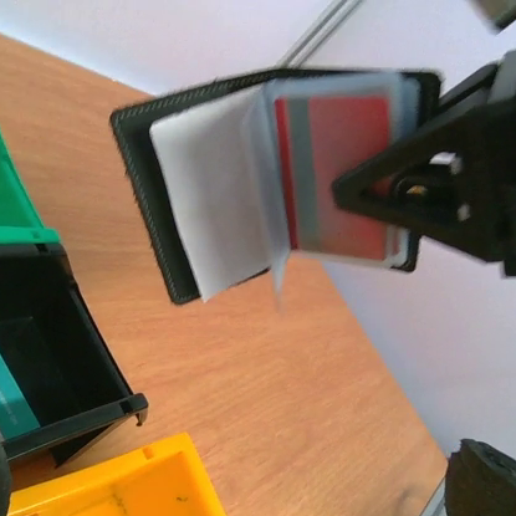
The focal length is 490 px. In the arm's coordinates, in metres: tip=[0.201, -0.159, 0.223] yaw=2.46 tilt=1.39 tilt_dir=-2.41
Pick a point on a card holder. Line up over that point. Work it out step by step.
Card holder: at (132, 121)
Spot straight below the gripper: below the picture
Error right in the picture ≈ -0.038 m
Error up in the picture ≈ 0.170 m
Picture right, in the arm's axes = (cos(yaw), sin(yaw)) = (cos(2.46), sin(2.46)) = (-0.777, 0.630)
Picture up, in the arm's axes = (-sin(yaw), cos(yaw)) = (-0.630, -0.777)
Move = error right × picture right + error up × picture up = -0.038 × (-0.777, 0.630) + 0.170 × (-0.630, -0.777) = (-0.078, -0.156) m
Target = tip + move = (0.201, -0.159) + (-0.078, -0.156) = (0.123, -0.315) m
Distance to move = √((-0.078)² + (-0.156)²) = 0.174 m
Lined up before moving (within 0.02 m)? 0.174 ≥ 0.02, so no
